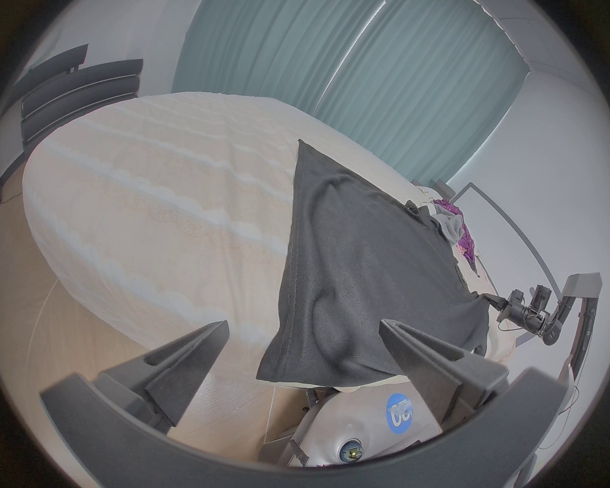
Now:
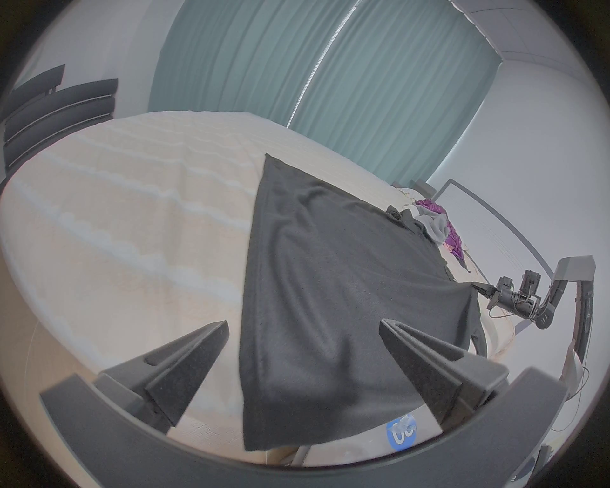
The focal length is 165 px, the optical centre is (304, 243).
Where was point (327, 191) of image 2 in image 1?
[353, 179]
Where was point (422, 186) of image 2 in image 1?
[442, 186]
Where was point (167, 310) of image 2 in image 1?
[230, 254]
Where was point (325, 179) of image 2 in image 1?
[351, 169]
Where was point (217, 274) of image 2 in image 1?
[270, 231]
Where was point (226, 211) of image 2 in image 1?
[272, 185]
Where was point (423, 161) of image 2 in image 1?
[445, 162]
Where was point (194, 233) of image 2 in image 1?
[248, 198]
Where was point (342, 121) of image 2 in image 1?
[367, 114]
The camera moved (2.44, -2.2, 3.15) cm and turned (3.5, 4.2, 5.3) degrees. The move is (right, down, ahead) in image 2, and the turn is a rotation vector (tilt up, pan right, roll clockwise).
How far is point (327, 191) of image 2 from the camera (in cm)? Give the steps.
Same point in image 1: (353, 179)
Lens distortion: small
With the camera's turn undone = (353, 179) rotated by (-3.5, -4.2, -5.3) degrees = (334, 188)
Shift in x = 334 - 327 = 7 px, too small to triangulate
Depth ≈ 33.7 cm
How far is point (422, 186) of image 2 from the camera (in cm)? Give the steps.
Same point in image 1: (442, 186)
Lens distortion: too large to triangulate
Depth ≈ 157.3 cm
